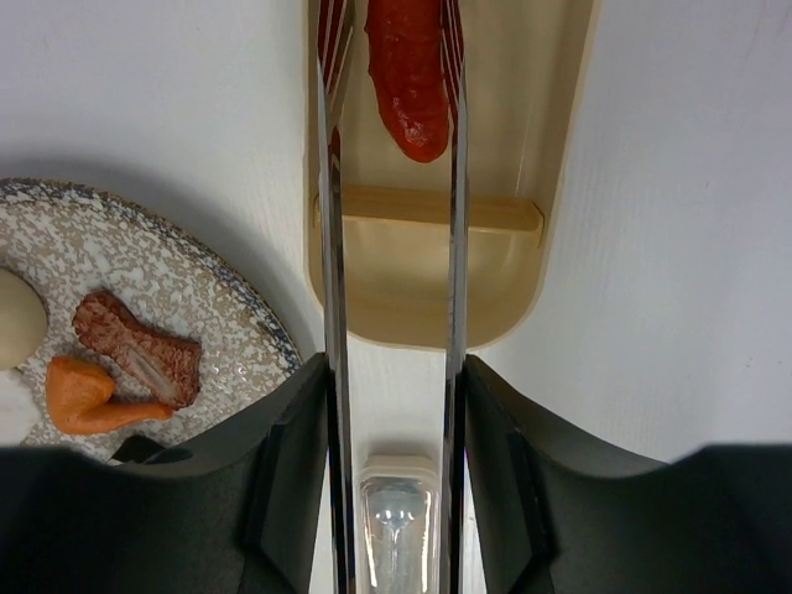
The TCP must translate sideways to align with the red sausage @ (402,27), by 0.3 cm to the right.
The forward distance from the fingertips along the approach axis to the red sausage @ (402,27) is 10.7 cm.
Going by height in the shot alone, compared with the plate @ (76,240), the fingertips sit lower.
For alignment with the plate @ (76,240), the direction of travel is left.
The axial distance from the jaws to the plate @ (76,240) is 10.3 cm.
